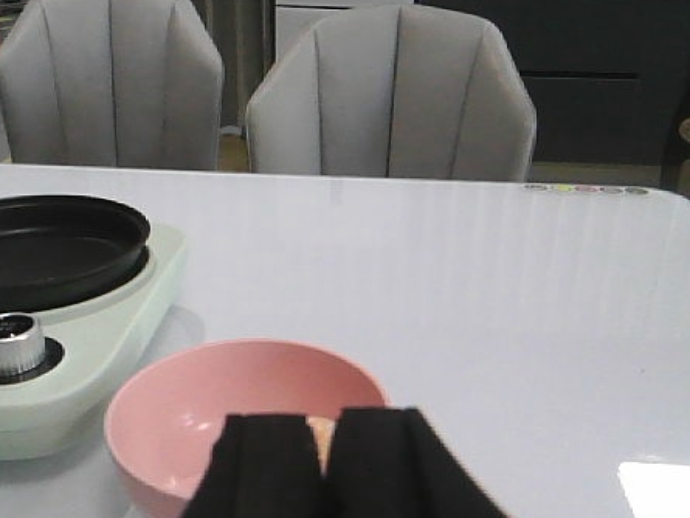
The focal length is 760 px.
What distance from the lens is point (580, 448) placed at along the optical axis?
1.447 feet

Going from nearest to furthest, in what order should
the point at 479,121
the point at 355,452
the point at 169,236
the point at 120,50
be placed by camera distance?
1. the point at 355,452
2. the point at 169,236
3. the point at 479,121
4. the point at 120,50

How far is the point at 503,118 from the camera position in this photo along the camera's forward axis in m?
1.234

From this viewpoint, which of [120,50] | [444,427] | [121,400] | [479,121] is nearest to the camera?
[121,400]

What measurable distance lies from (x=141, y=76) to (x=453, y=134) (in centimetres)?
80.3

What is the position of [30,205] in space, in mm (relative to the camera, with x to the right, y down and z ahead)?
(-234, -40, 559)

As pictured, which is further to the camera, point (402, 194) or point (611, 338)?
point (402, 194)

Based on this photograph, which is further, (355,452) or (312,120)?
(312,120)

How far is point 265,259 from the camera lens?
674 millimetres

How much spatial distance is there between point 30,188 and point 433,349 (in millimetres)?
526

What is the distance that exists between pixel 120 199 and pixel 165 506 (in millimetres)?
556

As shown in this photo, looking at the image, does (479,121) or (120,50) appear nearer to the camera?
(479,121)

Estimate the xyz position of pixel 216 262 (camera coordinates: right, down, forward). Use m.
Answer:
(-0.113, 0.003, 0.663)

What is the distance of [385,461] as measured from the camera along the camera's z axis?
0.102 m

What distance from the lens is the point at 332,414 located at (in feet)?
1.324

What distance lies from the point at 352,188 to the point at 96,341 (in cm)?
50.4

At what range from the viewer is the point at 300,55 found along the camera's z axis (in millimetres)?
1303

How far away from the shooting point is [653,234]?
765 millimetres

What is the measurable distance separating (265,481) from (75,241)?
49.5 cm

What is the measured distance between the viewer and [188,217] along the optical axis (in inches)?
30.04

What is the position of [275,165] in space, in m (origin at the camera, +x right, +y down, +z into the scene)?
(-0.119, -0.159, 1.290)

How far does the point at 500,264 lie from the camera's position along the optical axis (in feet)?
2.245

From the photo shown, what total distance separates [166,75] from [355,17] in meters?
0.572
